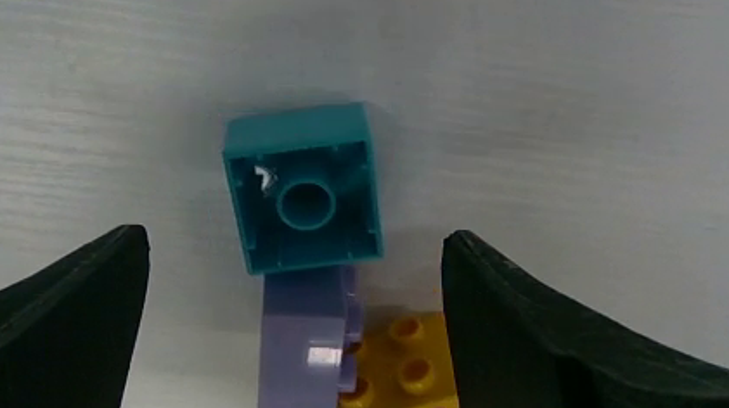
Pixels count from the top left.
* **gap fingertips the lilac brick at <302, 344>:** 26 mm.
